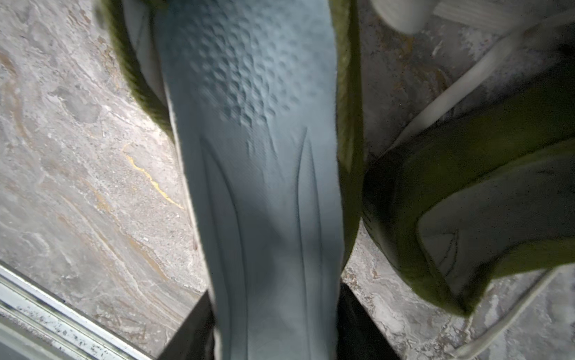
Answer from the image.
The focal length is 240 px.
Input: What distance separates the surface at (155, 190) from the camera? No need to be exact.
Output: 17 cm
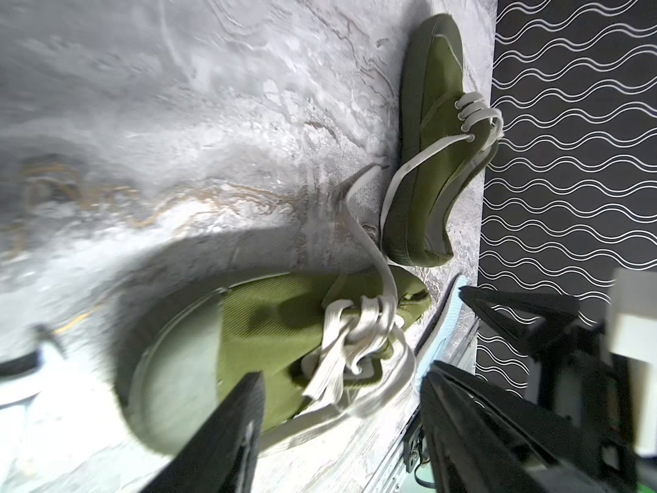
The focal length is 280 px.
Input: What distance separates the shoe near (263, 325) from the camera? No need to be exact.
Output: 17 cm
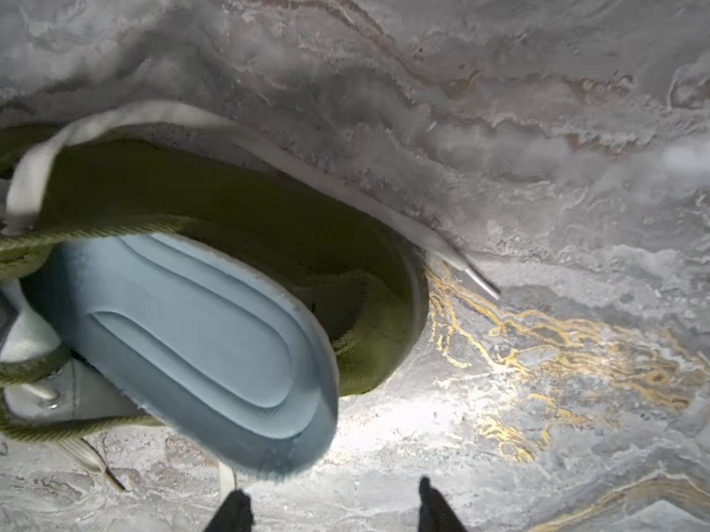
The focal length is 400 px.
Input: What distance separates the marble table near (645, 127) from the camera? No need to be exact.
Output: 16 cm
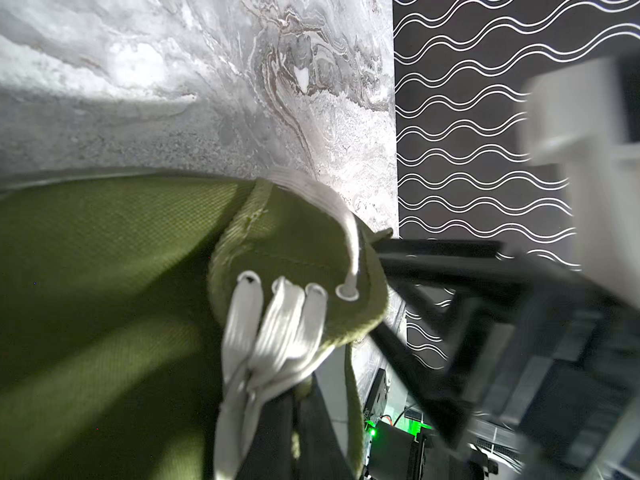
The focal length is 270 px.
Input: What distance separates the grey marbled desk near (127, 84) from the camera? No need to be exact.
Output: 10 cm
